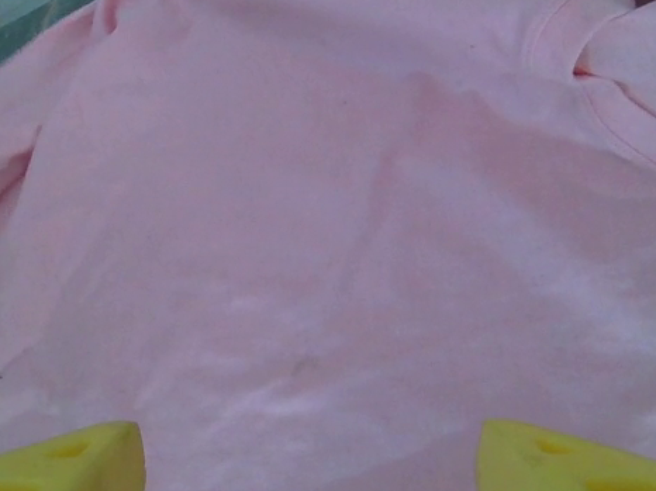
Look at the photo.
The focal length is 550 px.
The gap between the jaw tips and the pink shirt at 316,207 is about 8 inches.
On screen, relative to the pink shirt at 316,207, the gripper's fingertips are lower.
